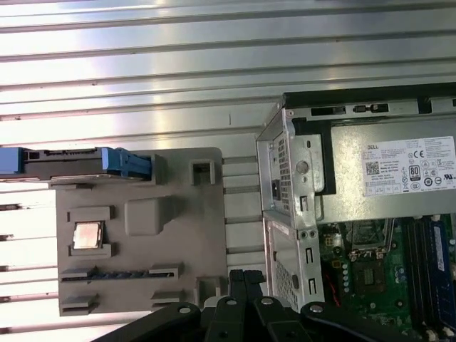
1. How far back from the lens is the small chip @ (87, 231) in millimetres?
355 millimeters.
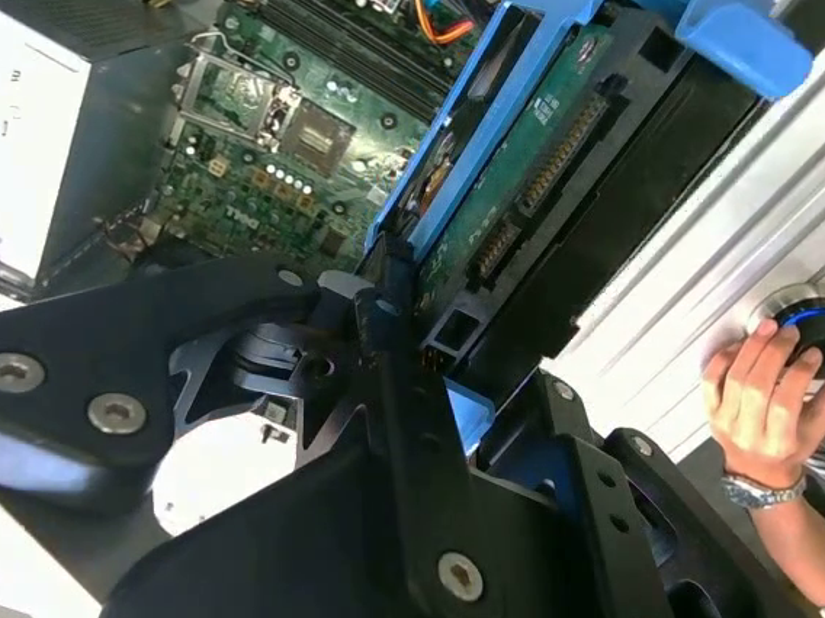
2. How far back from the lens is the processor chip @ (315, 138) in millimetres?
407 millimeters.
